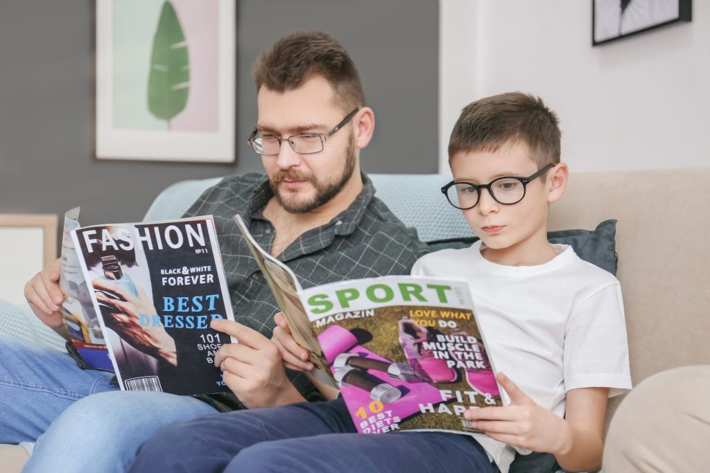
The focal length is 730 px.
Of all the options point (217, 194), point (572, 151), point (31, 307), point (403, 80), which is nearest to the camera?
point (31, 307)

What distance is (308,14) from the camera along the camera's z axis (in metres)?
3.21

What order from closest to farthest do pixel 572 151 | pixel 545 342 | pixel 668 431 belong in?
pixel 668 431, pixel 545 342, pixel 572 151

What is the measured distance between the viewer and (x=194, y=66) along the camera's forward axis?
300 cm

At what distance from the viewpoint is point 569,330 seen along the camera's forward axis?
1221 mm

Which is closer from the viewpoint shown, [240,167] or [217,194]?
[217,194]

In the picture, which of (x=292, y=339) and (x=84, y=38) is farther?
(x=84, y=38)

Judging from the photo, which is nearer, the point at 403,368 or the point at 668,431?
the point at 668,431

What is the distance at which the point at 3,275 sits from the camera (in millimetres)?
2699

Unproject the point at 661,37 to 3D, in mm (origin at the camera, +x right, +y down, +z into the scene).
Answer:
(946, -616, 2262)

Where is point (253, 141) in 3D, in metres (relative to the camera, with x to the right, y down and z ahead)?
(-0.22, -0.20, 1.58)

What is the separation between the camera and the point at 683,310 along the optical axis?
3.99 feet

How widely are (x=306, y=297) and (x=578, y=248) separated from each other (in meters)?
0.61

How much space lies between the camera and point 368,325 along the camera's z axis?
100 cm

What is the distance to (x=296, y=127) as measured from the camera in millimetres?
1527

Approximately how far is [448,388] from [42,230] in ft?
7.33

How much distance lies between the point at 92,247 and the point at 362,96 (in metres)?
0.70

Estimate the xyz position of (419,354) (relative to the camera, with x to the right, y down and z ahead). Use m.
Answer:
(0.09, 0.16, 1.00)

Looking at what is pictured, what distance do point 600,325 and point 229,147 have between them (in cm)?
214

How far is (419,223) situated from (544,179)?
1.86 ft

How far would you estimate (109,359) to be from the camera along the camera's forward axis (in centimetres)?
144

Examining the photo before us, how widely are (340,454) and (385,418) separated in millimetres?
118

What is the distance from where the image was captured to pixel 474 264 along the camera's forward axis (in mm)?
1364
